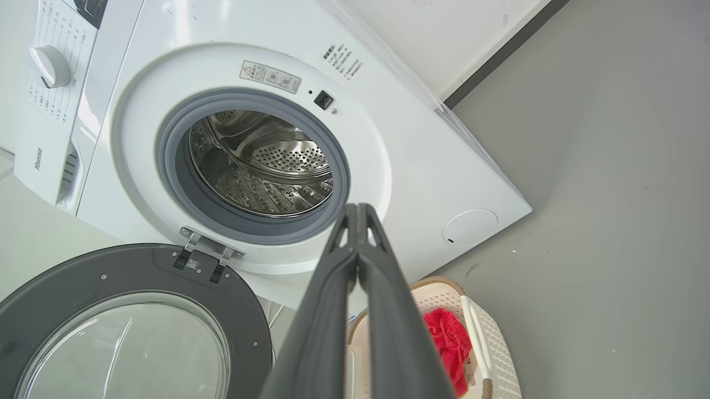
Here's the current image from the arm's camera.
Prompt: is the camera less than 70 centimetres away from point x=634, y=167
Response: Yep.

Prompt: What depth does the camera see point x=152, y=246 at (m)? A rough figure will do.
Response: Looks like 0.52 metres.

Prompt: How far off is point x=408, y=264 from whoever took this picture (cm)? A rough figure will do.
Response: The depth is 65 centimetres.

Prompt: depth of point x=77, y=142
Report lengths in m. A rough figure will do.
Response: Roughly 0.44 metres from the viewpoint.

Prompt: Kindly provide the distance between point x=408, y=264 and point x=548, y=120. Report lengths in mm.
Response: Estimated: 495 millimetres.

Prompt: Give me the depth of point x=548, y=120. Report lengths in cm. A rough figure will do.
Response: Maybe 67 centimetres.

